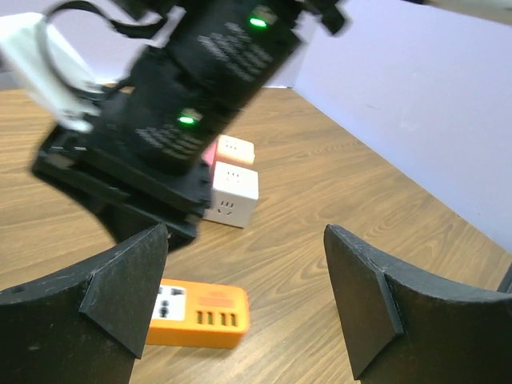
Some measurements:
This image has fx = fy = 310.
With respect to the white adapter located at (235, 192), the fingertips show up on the right side of the frame.
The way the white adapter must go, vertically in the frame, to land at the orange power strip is down.
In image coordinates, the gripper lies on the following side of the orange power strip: right.
